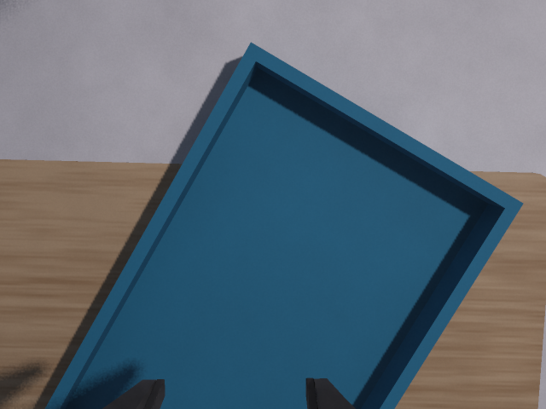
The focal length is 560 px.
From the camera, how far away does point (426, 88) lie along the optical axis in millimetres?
275

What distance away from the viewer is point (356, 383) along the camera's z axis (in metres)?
0.287

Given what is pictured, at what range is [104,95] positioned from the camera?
0.278 meters

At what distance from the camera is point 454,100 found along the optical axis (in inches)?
10.83

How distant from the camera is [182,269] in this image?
11.11 inches

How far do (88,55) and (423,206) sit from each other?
0.181m

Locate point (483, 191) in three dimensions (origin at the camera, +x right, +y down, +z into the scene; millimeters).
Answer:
(96, -6, 254)

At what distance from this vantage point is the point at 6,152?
0.924 feet

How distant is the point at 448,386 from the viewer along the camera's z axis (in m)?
0.289

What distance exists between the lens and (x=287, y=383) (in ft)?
0.942

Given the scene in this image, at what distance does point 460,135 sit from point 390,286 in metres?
0.083

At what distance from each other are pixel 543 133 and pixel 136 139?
7.95 inches

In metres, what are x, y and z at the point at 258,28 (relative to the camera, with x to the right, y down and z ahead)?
(-0.007, -0.086, 0.273)

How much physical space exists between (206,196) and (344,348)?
10.4 cm
